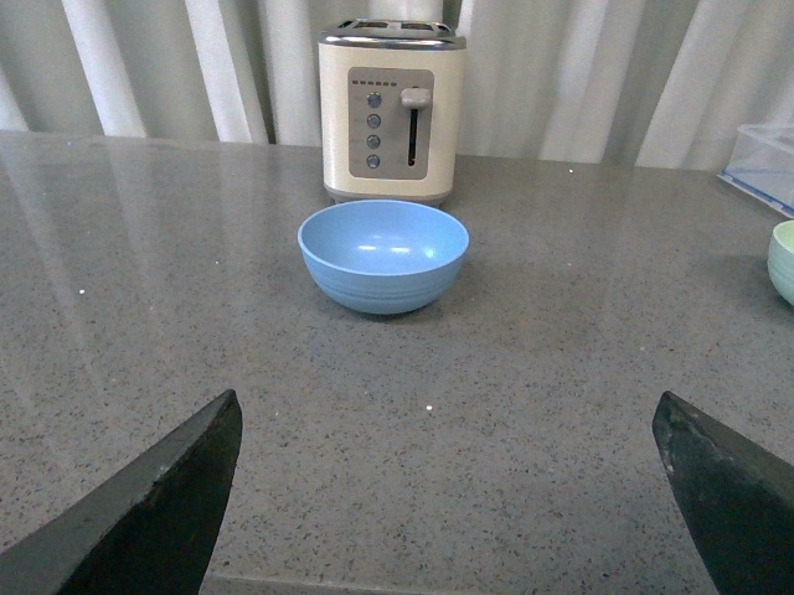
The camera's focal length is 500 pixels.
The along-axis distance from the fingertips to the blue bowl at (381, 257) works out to 34.0 centimetres.
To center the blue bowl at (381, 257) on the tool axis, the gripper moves 2.2 centimetres to the left and 12.1 centimetres down.
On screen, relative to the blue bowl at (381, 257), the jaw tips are lower.
